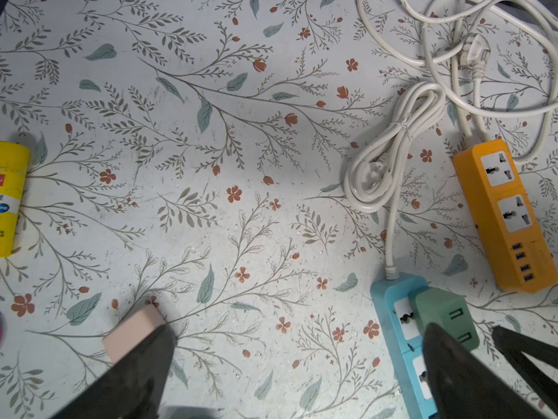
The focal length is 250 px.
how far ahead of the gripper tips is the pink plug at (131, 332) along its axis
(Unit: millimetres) About 83 mm.
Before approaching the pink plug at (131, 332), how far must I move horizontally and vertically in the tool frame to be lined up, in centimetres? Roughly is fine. 14 cm to the left, then 11 cm down.
